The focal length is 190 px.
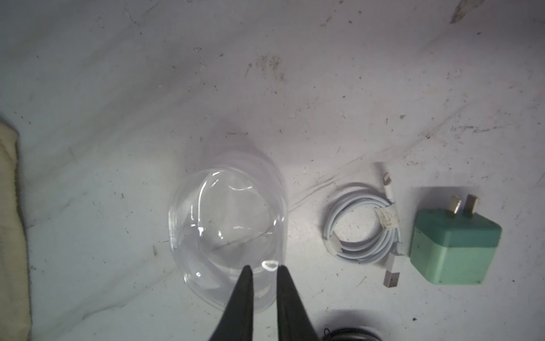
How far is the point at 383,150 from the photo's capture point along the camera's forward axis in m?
0.142

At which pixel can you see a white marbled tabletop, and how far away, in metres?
(265, 74), 0.131 metres

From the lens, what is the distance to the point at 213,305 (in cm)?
17.7

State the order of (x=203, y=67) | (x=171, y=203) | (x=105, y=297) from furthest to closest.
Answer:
(x=105, y=297), (x=171, y=203), (x=203, y=67)

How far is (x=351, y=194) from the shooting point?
15.1cm

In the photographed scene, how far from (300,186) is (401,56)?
10.6cm

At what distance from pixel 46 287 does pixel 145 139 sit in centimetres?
17.5

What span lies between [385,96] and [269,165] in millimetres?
93

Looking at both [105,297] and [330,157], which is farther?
[105,297]

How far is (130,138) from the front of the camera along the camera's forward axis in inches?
5.65

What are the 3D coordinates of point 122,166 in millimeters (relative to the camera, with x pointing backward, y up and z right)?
(-149, 2, -113)

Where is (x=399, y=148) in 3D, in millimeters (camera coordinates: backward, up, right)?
(-141, 14, 97)

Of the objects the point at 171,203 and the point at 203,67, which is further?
the point at 171,203

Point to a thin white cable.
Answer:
[362,227]

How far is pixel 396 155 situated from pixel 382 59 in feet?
0.209

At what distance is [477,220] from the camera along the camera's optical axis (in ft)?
0.438

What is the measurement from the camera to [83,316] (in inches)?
7.36

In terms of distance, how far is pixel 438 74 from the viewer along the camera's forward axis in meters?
0.129

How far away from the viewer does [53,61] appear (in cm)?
13.2
